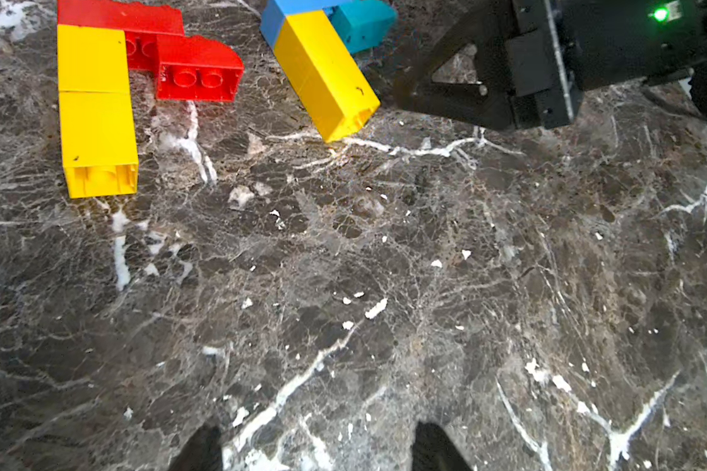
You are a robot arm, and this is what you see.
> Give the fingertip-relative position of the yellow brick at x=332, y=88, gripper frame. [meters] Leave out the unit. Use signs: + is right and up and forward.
(+0.014, +0.026, +0.212)
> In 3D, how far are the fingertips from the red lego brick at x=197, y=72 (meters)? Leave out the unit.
0.210
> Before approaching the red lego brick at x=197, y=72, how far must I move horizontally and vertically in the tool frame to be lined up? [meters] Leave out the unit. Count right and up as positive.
(-0.067, +0.038)
